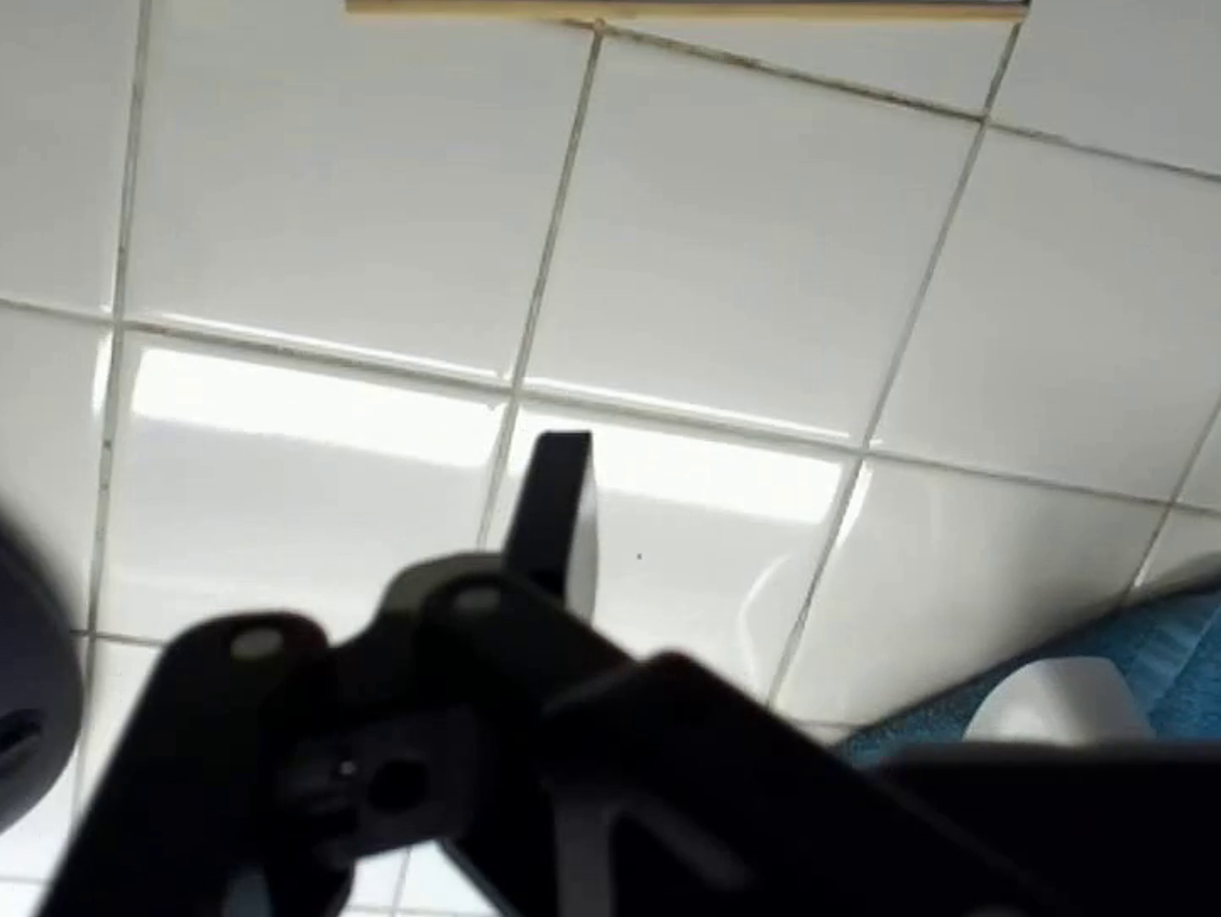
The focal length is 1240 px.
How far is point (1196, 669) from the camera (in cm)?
43.5
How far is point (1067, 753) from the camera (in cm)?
9.8
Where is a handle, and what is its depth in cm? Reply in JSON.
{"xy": [1062, 701], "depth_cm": 36.5}
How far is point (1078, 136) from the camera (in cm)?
35.1
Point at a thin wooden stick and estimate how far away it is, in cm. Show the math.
Position in the image: (692, 9)
Edges: (347, 2), (1023, 15)
Span in pixels = √((1023 − 347)² + (15 − 2)²) = 676 px
Physical span ≈ 17.8 cm
Distance from the camera = focal length × physical span ÷ span in pixels = 1240 × 17.8 ÷ 676 = 32.7 cm
